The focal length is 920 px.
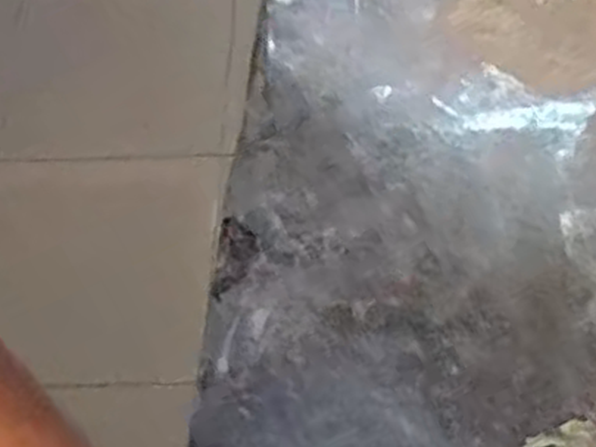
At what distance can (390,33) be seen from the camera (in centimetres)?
53.8

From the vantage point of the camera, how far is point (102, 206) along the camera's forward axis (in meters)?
1.724

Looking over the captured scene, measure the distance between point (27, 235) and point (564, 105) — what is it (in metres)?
1.372

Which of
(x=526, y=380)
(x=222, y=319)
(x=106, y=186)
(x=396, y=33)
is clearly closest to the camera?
(x=526, y=380)

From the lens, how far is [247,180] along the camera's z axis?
1.656ft

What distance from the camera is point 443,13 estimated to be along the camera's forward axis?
21.32 inches

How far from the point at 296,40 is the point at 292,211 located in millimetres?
110

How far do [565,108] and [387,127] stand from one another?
0.100 m

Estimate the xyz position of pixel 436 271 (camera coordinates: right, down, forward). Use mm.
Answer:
(69, 24, 456)

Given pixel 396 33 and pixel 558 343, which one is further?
pixel 396 33

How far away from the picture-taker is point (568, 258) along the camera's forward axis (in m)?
0.453

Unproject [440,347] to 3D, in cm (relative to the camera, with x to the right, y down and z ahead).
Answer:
(6.9, 6.1, 44.1)

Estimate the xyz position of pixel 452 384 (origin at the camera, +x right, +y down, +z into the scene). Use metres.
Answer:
(0.074, 0.077, 0.434)

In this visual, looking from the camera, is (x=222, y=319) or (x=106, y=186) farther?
(x=106, y=186)

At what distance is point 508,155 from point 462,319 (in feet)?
0.324

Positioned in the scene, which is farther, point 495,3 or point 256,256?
point 495,3

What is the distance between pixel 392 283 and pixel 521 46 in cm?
16.7

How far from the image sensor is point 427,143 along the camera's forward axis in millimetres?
491

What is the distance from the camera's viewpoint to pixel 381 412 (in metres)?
0.435

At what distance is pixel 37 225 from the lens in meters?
1.716

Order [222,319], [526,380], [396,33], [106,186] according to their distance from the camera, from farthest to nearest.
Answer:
[106,186] → [396,33] → [222,319] → [526,380]

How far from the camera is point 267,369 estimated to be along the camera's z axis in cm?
45.2

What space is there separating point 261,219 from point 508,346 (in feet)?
0.478
